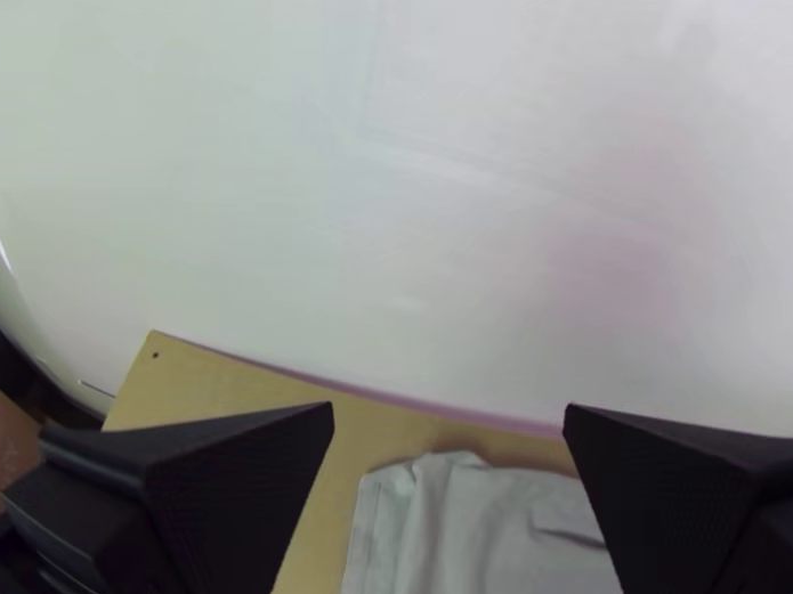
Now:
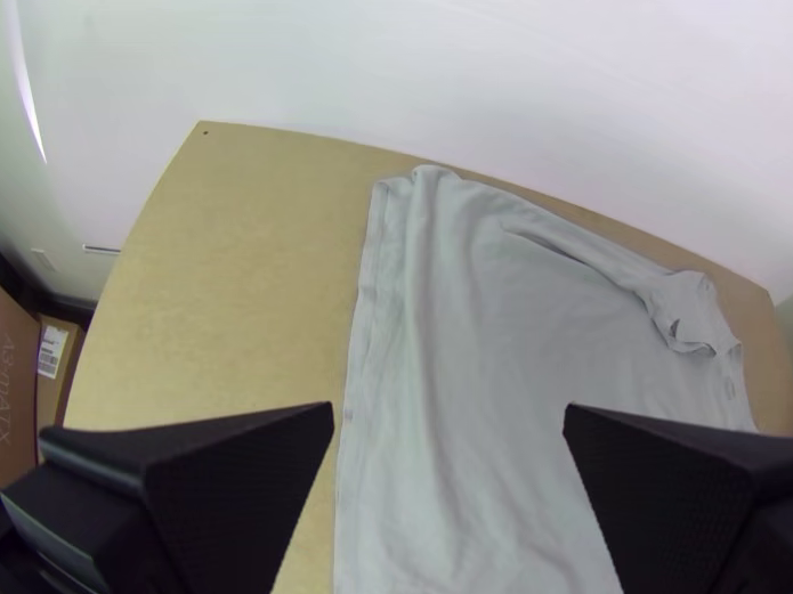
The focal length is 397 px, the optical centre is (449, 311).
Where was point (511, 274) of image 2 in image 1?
[534, 587]
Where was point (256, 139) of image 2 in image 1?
[212, 378]
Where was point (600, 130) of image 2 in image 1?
[682, 378]
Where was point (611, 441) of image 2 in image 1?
on the gripper
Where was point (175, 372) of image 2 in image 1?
out of view
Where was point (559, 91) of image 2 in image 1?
[634, 343]
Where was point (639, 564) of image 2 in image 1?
on the gripper
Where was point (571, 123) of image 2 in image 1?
[643, 376]
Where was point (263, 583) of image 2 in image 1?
on the gripper
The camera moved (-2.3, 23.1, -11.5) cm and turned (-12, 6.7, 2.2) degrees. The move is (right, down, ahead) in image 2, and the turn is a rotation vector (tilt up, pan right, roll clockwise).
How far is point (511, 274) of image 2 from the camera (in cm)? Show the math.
Match in image 1: (534, 587)
Lens distortion: too large to triangulate
Depth by eye ≈ 46.3 cm
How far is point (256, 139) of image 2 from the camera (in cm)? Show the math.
Match in image 1: (212, 378)
Lens distortion: too large to triangulate
Depth by eye ≈ 43.3 cm
